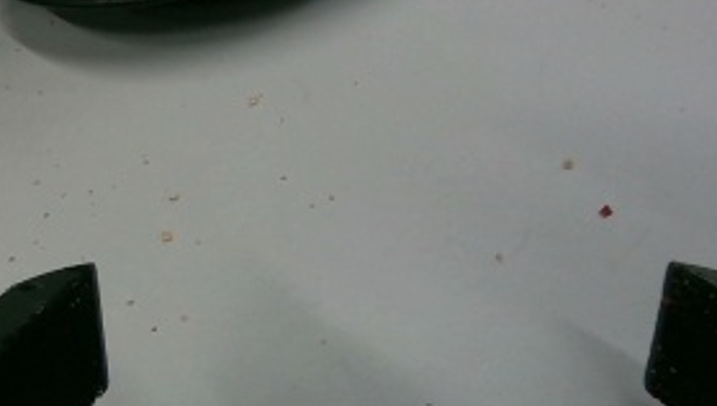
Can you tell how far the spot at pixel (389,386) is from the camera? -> Around 4.4 in.
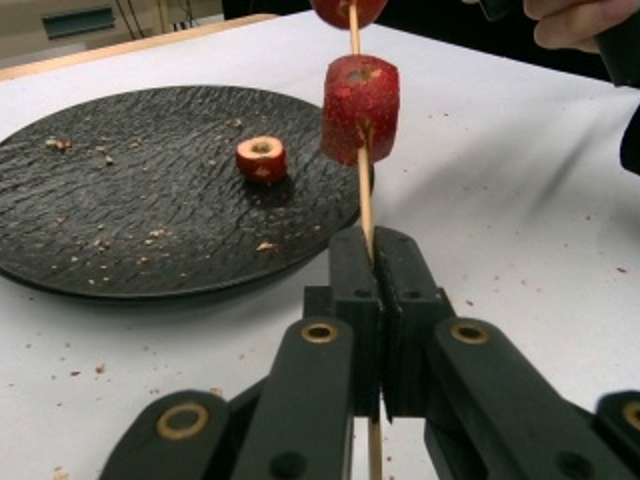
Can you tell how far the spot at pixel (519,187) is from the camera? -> Around 10.9 in.
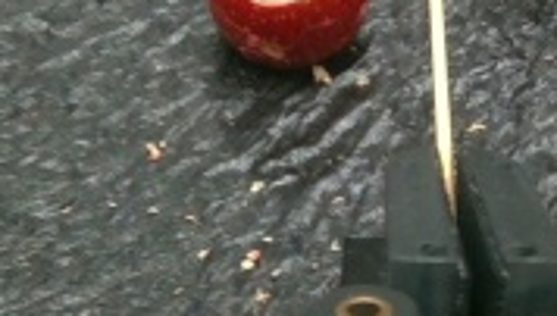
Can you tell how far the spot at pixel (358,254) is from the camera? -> Around 3.4 in.
